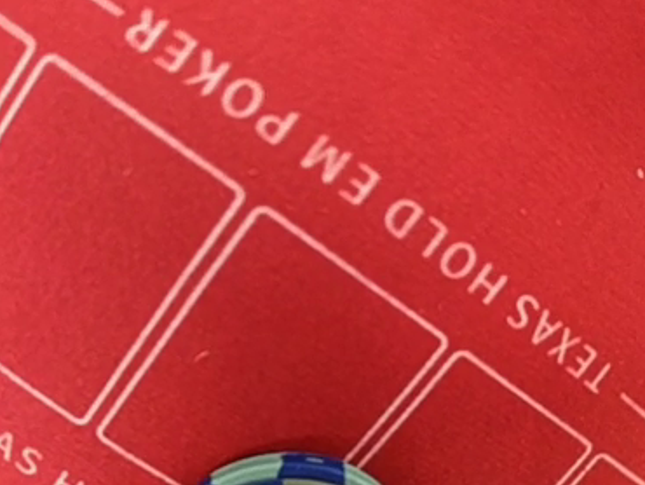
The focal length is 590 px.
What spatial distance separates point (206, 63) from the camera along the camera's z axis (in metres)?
0.08

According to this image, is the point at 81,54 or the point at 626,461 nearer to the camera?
the point at 81,54

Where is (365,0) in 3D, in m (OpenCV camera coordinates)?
(0.006, -0.033, 0.077)

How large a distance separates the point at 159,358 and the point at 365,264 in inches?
1.30

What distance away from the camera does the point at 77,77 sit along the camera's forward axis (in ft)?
0.25

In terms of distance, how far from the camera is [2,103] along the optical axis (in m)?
0.07

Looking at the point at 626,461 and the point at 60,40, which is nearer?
the point at 60,40

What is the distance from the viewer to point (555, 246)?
86mm

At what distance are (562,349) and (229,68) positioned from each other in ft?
0.22

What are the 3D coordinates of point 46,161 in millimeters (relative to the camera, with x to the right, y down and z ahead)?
(-39, -12, 77)

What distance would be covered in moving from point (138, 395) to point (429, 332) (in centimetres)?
4.5

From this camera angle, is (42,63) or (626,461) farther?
(626,461)

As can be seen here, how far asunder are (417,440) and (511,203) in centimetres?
4.0

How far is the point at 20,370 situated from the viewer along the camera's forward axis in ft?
0.27

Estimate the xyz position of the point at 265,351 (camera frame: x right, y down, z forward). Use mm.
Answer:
(-8, 16, 85)

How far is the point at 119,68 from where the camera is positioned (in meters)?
0.07

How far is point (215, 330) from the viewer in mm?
84

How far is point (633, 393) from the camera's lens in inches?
3.66

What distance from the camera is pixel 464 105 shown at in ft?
0.27

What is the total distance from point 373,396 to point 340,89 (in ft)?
0.15

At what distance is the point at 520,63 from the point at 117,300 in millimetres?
68
